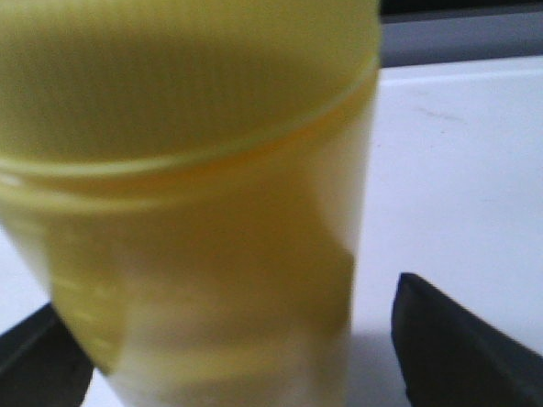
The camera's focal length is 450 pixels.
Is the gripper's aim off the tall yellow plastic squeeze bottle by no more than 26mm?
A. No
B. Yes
A
